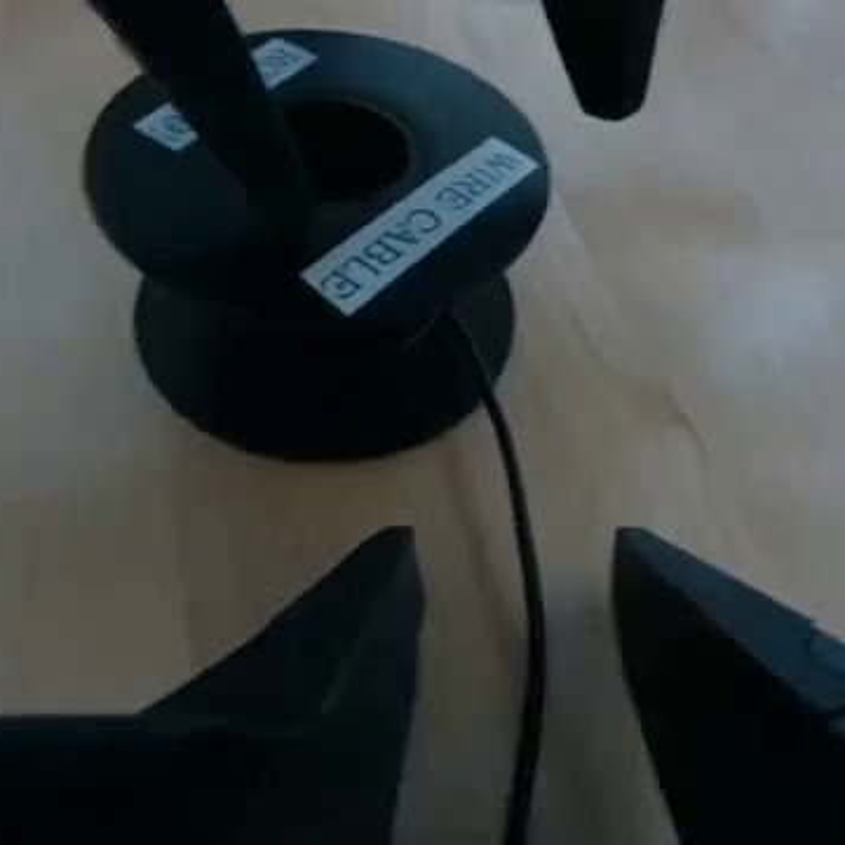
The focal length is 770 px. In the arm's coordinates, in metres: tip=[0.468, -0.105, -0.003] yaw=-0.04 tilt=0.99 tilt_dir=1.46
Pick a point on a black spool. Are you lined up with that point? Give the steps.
Black spool: at (306, 235)
Where the gripper would land if lowered vertically: (516, 554)
Error right in the picture ≈ -0.032 m
Error up in the picture ≈ 0.028 m
Picture right, in the arm's axes = (cos(yaw), sin(yaw)) = (cos(-0.04), sin(-0.04)) = (0.999, -0.040)
Picture up, in the arm's axes = (-sin(yaw), cos(yaw)) = (0.040, 0.999)
Move = error right × picture right + error up × picture up = -0.032 × (0.999, -0.040) + 0.028 × (0.040, 0.999) = (-0.031, 0.029) m
New position = tip + move = (0.468, -0.105) + (-0.031, 0.029) = (0.437, -0.076) m
Length of the move = √((-0.031)² + 0.029²) = 0.042 m
Lined up (within 0.02 m)? 0.042 ≥ 0.02, so no
